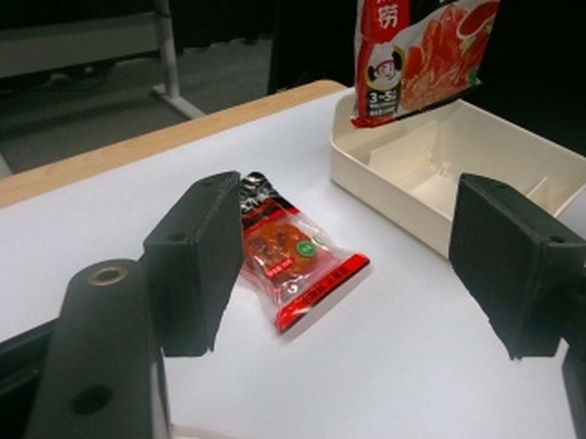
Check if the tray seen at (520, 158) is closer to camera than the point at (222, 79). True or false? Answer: True
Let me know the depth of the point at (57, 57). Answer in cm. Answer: About 156.4 centimeters
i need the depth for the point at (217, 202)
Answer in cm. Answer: About 9.0 centimeters
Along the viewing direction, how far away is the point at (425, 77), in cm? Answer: About 37.6 centimeters
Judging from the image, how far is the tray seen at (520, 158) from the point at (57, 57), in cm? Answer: About 171.5 centimeters
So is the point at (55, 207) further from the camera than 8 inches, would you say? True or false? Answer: True
